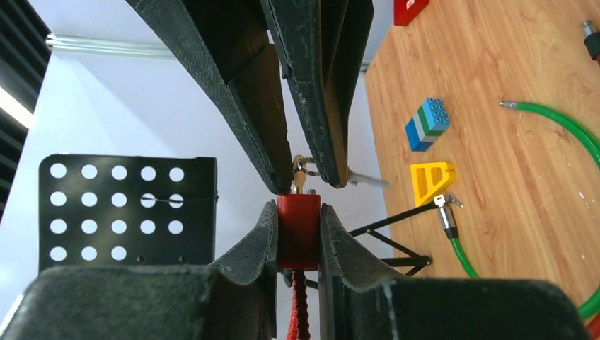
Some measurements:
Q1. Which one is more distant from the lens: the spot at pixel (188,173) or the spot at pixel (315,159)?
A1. spot at pixel (188,173)

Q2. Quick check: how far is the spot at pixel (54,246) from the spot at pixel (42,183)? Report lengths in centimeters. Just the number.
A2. 9.9

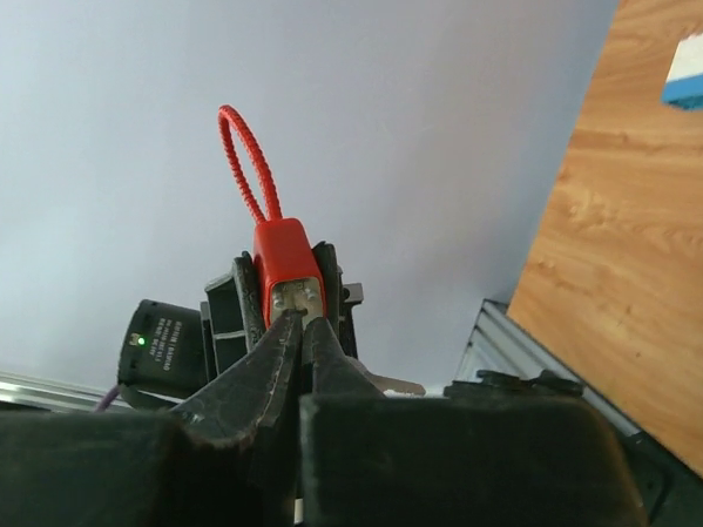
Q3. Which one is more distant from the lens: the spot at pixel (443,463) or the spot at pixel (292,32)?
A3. spot at pixel (292,32)

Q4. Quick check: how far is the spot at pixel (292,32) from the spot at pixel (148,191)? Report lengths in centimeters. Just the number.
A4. 29.4

